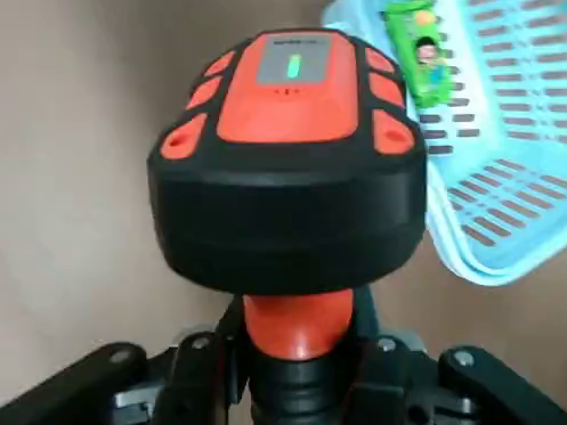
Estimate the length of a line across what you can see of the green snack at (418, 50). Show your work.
Actual span ≈ 12.0 cm
Endpoints: (406, 1), (432, 106)
Span in the image = √((432 − 406)² + (106 − 1)²) = 108 px
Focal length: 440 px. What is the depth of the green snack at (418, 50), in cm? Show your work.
Distance = focal length × actual span ÷ span in the image = 440 × 12.0 ÷ 108 = 48.9 cm
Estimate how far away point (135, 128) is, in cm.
44.3
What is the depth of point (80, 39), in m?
0.413
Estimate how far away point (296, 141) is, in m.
0.097
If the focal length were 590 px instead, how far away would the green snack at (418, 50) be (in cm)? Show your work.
Distance = focal length × actual span ÷ span in the image = 590 × 12.0 ÷ 108 = 65.6 cm
